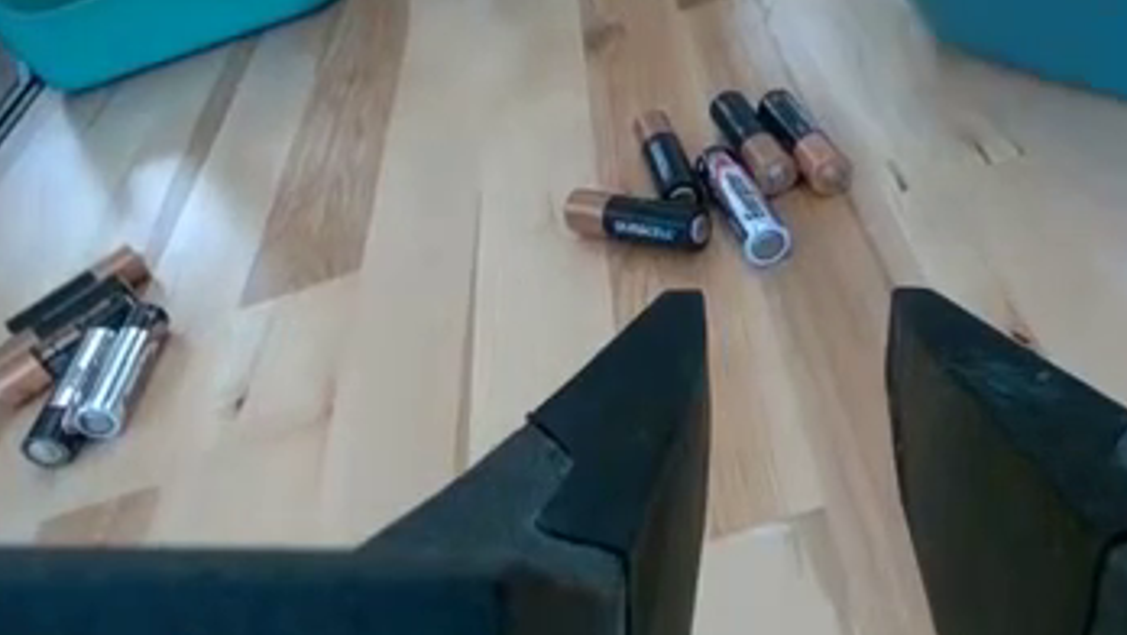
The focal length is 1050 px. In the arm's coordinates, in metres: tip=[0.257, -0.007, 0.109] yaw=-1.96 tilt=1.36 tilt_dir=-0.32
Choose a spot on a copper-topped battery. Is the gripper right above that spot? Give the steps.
Copper-topped battery: pixel (775, 170)
Going straight down, the gripper lands: below the picture
Gap right in the picture: about -0.015 m
Gap up in the picture: about 0.195 m
Picture right, in the arm's axes = (cos(yaw), sin(yaw)) = (cos(-1.96), sin(-1.96)) = (-0.379, -0.925)
Picture up, in the arm's axes = (-sin(yaw), cos(yaw)) = (0.925, -0.379)
Move = gap right * picture right + gap up * picture up = -0.015 * (-0.379, -0.925) + 0.195 * (0.925, -0.379) = (0.186, -0.060) m
Goal = tip + move = (0.257, -0.007) + (0.186, -0.060) = (0.443, -0.067) m
Length of the move = sqrt(0.186^2 + (-0.060)^2) = 0.195 m
Lined up (within 0.02 m)? 0.195 >= 0.02, so no
